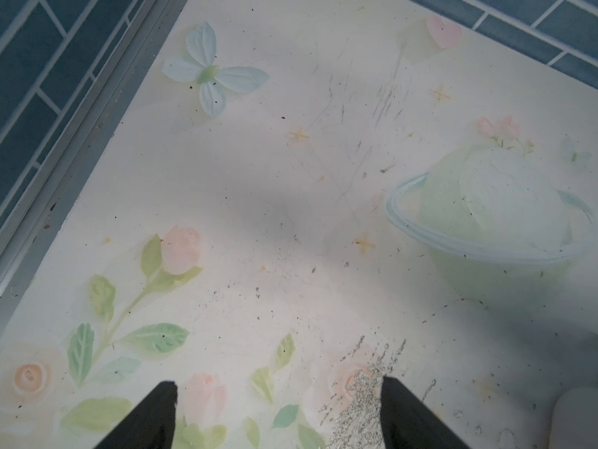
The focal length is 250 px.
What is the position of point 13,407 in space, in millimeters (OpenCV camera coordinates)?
(-243, 145, 182)

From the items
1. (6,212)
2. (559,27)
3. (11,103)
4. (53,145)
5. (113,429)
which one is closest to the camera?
(113,429)

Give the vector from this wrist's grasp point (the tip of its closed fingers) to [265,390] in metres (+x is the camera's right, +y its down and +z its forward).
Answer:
(-0.024, 0.090, 0.134)

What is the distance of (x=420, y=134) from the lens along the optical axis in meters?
0.333

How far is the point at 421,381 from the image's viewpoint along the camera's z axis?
25.7cm

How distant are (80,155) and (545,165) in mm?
566

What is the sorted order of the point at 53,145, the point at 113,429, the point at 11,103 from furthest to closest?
the point at 53,145, the point at 11,103, the point at 113,429

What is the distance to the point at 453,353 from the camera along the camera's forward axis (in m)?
0.271

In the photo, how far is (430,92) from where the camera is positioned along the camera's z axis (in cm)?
35.3

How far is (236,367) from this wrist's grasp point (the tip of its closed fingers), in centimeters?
15.9

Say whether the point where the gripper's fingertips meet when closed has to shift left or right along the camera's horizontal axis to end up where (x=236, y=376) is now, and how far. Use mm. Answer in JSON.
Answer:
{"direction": "left", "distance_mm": 51}

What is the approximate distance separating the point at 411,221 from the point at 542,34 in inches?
12.70

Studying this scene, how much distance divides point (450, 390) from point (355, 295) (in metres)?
0.130

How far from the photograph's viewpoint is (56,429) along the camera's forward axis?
0.607 feet

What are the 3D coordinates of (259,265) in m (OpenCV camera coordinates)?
(-0.043, 0.040, 0.253)

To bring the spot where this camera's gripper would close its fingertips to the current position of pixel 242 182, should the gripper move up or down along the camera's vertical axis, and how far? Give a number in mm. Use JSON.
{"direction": "up", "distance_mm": 98}

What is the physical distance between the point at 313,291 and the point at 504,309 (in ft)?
0.716

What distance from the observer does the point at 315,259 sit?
0.872 feet

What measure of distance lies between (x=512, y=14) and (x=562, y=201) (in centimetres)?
24.2

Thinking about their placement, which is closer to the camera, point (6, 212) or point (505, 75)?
point (6, 212)

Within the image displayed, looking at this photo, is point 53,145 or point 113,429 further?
point 53,145

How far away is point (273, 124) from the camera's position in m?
0.297

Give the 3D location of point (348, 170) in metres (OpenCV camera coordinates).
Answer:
(0.055, -0.057, 0.300)

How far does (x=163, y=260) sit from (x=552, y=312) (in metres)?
0.430

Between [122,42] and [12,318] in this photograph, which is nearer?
[12,318]

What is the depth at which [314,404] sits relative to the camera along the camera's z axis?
231 mm

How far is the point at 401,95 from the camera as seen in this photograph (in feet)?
1.124
